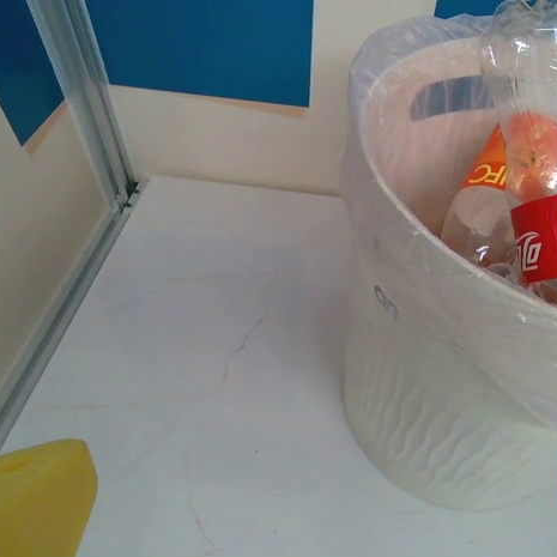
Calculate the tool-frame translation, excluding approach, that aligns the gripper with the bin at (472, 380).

72 mm to the right, then 69 mm down

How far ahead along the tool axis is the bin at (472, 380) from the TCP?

120 mm

